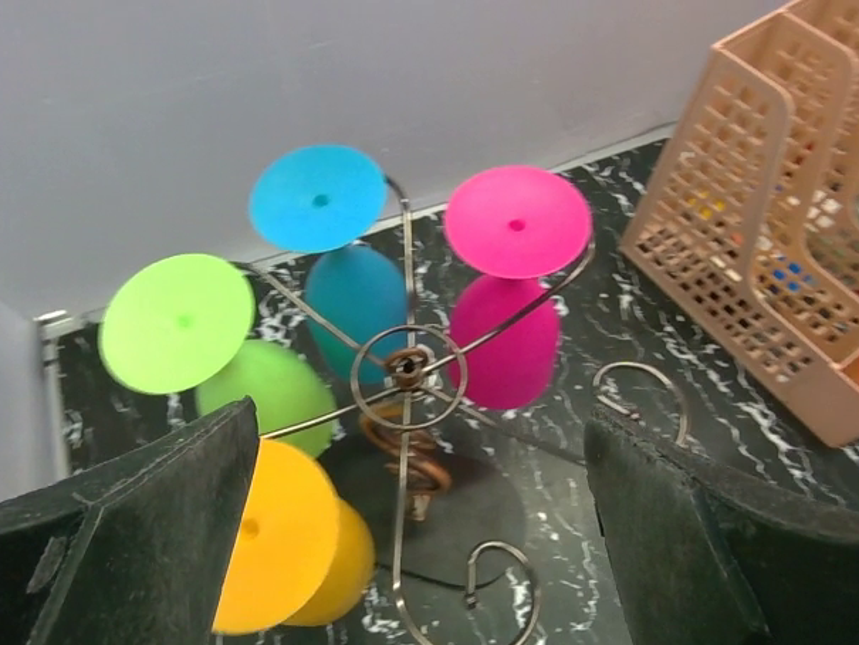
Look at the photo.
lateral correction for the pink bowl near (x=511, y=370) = right
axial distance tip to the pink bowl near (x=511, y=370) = 5.8 inches
